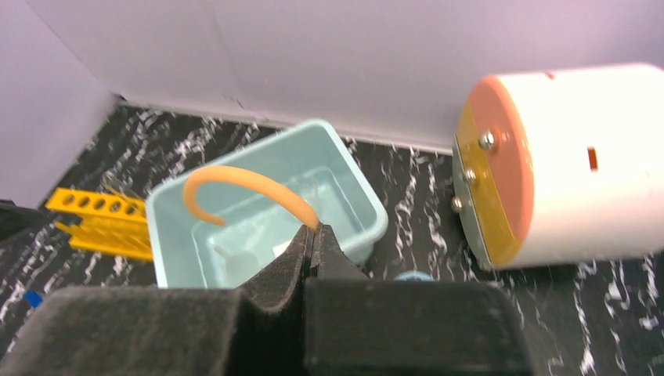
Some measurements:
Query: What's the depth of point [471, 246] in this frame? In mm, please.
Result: 486 millimetres
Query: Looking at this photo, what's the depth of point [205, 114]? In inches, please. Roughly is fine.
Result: 30 inches
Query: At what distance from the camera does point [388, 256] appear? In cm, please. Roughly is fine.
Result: 54 centimetres
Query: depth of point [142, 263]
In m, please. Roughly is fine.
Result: 0.59 metres
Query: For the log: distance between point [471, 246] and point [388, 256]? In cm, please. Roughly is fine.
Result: 13 centimetres
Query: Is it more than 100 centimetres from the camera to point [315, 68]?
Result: no
